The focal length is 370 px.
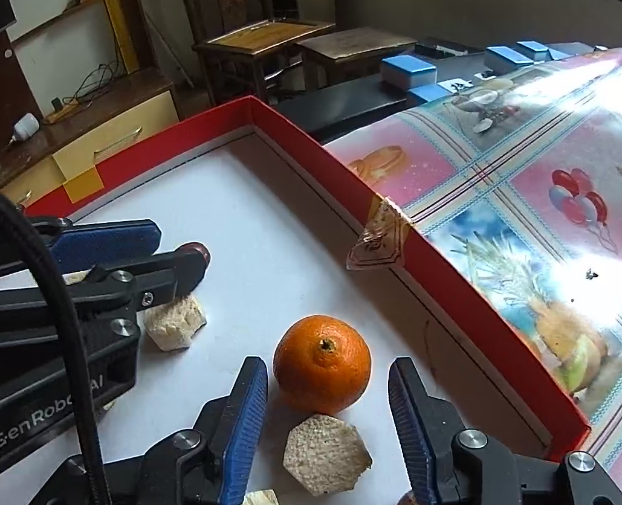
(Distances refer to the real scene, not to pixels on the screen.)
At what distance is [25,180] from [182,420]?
167.9 cm

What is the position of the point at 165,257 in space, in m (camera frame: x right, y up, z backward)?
(-0.057, -0.001, -0.139)

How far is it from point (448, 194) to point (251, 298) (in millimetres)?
125

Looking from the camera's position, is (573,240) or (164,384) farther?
(573,240)

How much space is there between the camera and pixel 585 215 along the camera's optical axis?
0.605ft

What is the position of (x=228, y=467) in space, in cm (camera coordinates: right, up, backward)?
(-1.8, -4.6, -6.9)

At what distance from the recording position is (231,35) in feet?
4.359

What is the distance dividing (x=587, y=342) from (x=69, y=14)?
206.7 centimetres

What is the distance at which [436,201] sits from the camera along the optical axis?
20.2cm

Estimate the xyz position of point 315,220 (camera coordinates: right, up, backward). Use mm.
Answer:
(2, 16, -193)

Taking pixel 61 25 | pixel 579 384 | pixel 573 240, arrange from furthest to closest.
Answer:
pixel 61 25, pixel 573 240, pixel 579 384

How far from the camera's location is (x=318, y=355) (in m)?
0.112

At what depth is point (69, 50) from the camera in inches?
53.10

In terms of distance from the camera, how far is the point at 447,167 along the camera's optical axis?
0.687 ft

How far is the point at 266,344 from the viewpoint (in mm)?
150

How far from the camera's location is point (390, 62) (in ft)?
0.932

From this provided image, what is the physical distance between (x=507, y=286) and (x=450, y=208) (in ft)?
0.183

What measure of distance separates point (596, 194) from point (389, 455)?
0.205 metres

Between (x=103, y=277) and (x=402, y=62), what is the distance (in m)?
0.282

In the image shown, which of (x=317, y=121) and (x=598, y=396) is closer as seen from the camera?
(x=598, y=396)

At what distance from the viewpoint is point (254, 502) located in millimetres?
91

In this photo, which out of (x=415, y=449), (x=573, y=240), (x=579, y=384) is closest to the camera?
(x=415, y=449)

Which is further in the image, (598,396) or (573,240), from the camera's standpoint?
(573,240)
